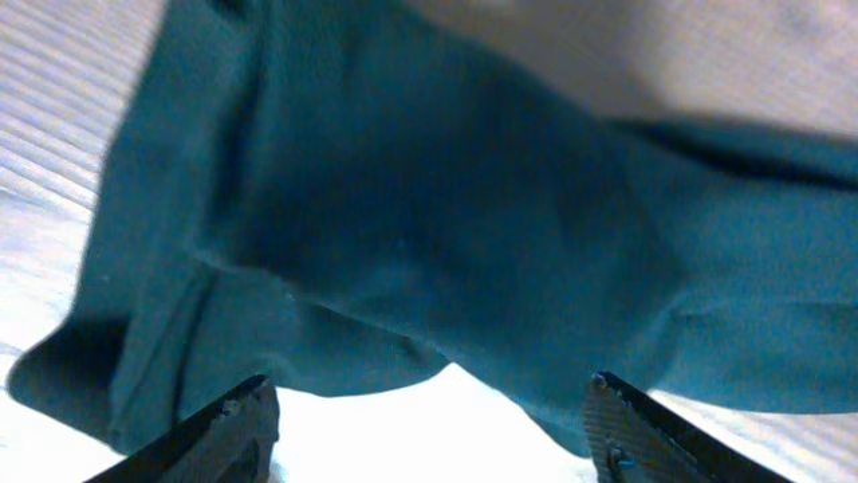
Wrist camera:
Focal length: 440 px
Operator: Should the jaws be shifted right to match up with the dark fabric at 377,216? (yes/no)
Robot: no
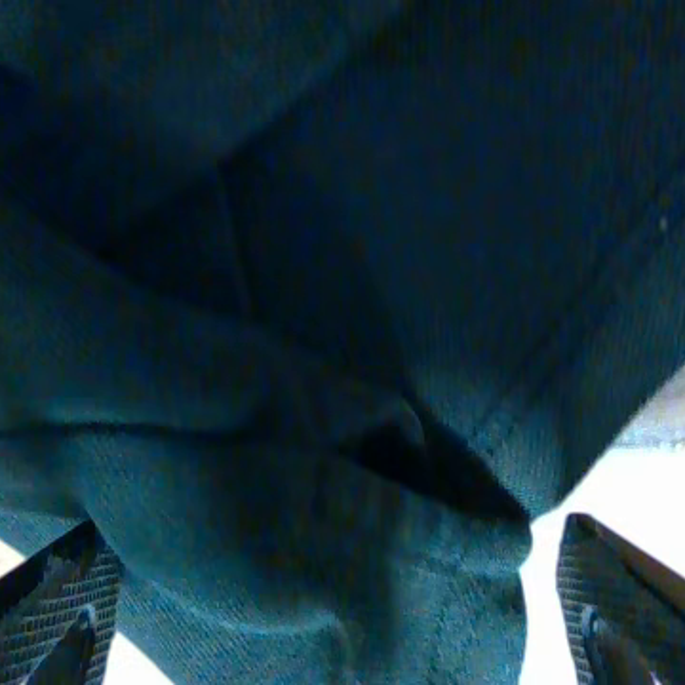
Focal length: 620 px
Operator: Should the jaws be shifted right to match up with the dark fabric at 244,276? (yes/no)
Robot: no
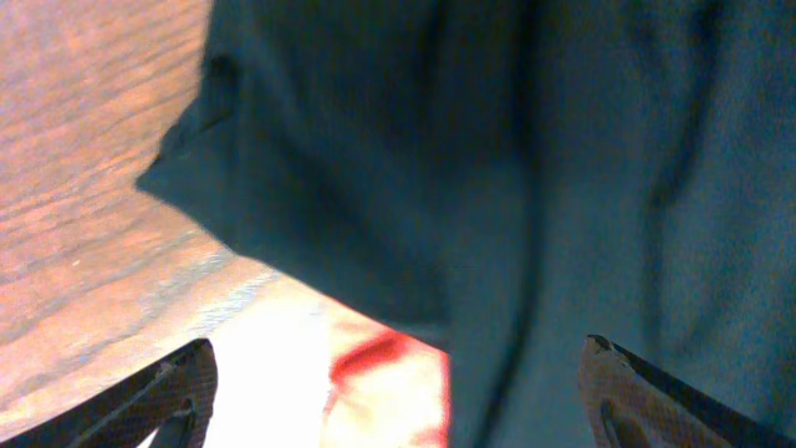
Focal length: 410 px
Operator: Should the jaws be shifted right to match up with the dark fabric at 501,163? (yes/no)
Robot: yes
